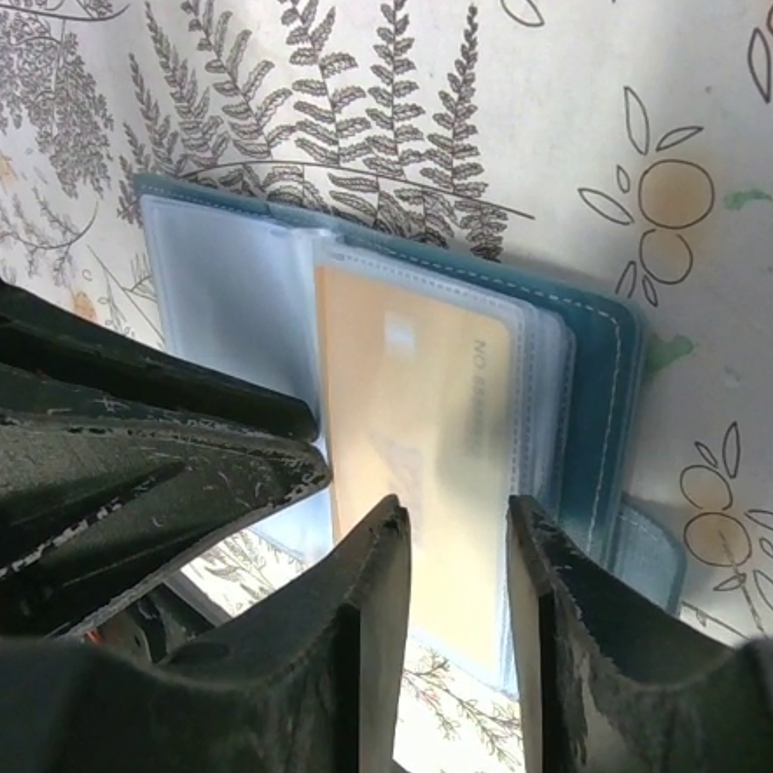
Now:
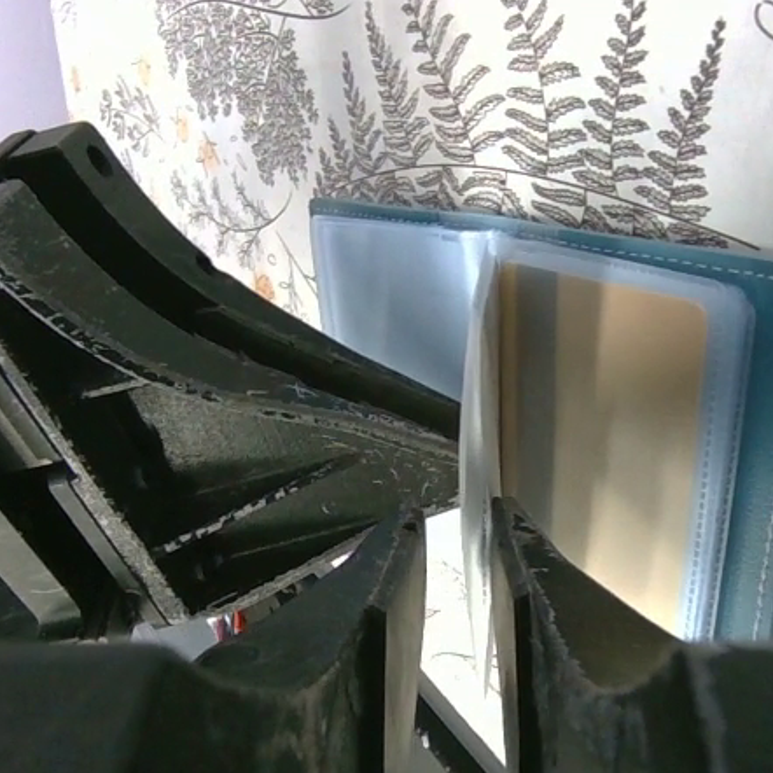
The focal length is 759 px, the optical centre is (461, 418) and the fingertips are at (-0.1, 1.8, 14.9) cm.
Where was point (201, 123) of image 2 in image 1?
out of view
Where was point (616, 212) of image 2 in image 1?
[407, 195]
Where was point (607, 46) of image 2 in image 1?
[378, 35]
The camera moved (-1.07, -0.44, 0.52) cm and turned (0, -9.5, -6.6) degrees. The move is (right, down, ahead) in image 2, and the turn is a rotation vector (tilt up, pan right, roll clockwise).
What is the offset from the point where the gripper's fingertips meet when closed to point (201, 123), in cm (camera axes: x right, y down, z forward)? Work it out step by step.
Match in image 1: out of view, so can't triangulate
Estimated depth ≈ 30.8 cm
Right of the camera = (x - centre x) · depth / focal length = (201 - 461) · 30.8 / 759 = -10.6 cm
Down from the camera = (y - centre y) · depth / focal length = (123 - 418) · 30.8 / 759 = -12.0 cm
Offset = (right, down, depth) - fingertips = (-10.6, -12.0, 30.8) - (-0.1, 1.8, 14.9) = (-10.5, -13.8, 15.9) cm
Is that point where the fingertips would close? no
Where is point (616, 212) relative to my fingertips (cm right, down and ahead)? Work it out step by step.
Match in image 1: (407, 195)
Lens distortion: small
Without the rotation = (407, 195) rotated by (0, 9.5, 6.6) degrees = (559, 196)
Disparity in x = 559 - 616 = -57 px
Pixels from centre = 559 - 461 = 98 px
Depth = (focal length · move right - pixels from centre · move ahead) / disparity = (759 · (-1.07) - 98 · 0.52) / (-57) = (-812.13 - 50.96) / (-57) = -863.09 / (-57) = 15.1 cm
Right of the camera = (x - centre x) · depth / focal length = (616 - 461) · 15.1 / 759 = 3.1 cm
Down from the camera = (y - centre y) · depth / focal length = (212 - 418) · 15.1 / 759 = -4.1 cm
Offset = (right, down, depth) - fingertips = (3.1, -4.1, 15.1) - (-0.1, 1.8, 14.9) = (3.2, -5.9, 0.2) cm
Is that point where the fingertips would close? no
